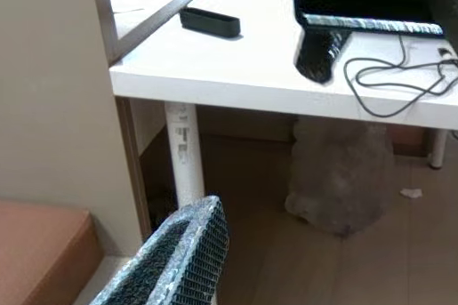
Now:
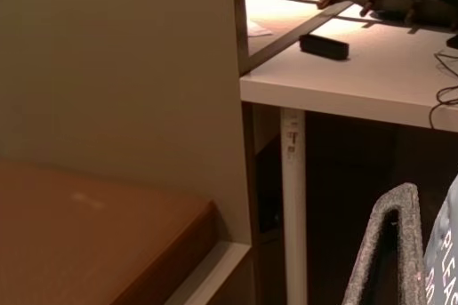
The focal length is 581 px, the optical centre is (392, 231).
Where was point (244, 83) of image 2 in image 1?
[115, 74]
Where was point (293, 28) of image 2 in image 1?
out of view
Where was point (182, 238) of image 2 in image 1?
[58, 266]
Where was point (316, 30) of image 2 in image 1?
[197, 0]
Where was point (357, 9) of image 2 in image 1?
out of view
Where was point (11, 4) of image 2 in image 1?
out of view
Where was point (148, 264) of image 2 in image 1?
out of view
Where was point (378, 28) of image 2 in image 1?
out of view
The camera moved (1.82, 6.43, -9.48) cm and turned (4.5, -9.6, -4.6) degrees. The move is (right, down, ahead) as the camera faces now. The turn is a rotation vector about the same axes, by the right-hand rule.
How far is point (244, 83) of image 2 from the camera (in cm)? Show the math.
Match in image 1: (115, 74)
Lens distortion: small
With the camera's turn undone = (115, 74) rotated by (-4.5, 9.6, 4.6) degrees = (241, 114)
Disparity in y = 114 - 83 = 31 px
Pixels from centre = 114 - 231 = -117 px
Depth = (focal length × move down - pixels from centre × move ahead) / disparity = (581 × 6.43 - (-117) × (-9.48)) / 31 = (3735.83 - 1109.16) / 31 = 2626.67 / 31 = 84.7 cm
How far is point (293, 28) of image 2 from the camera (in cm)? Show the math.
Match in image 1: out of view, so can't triangulate
Depth by eye ≈ 102.3 cm
